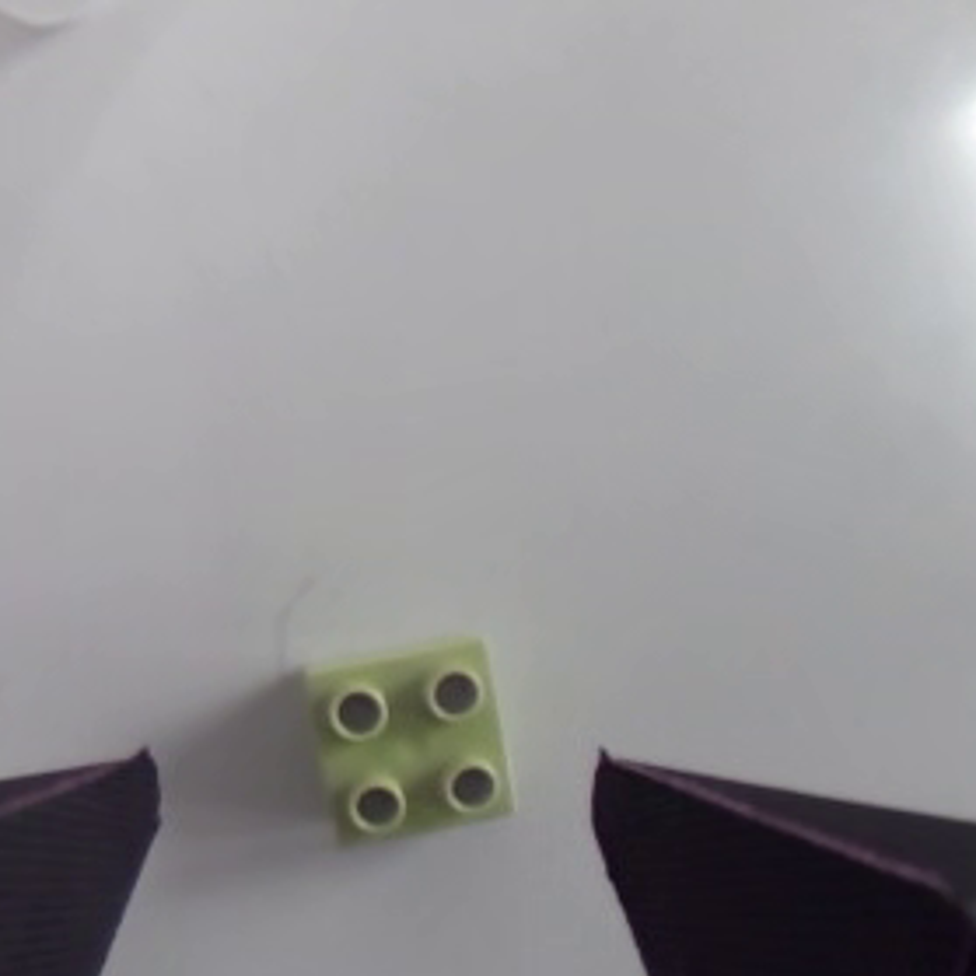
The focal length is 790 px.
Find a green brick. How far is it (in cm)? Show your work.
Location: (425, 753)
Edges: (318, 758), (497, 726)
Apparent size = √((497 - 318)² + (758 - 726)²) = 182 px
True size ≈ 3.0 cm
Depth = focal length × true size / apparent size = 790 × 3.0 / 182 = 13.0 cm
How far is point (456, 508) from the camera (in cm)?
15.1
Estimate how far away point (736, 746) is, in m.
0.152
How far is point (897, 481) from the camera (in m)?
0.155
